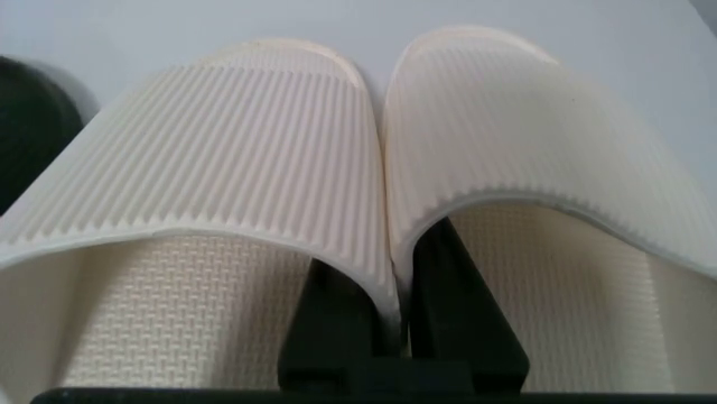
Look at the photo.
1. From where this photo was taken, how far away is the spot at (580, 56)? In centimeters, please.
21.4 cm.
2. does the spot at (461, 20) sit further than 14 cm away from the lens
Yes.
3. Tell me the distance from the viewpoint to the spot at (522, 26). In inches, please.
7.6 in.
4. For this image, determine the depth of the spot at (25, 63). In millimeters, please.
175 mm.
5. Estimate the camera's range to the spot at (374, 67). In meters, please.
0.198 m.
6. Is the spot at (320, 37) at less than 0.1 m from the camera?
No.
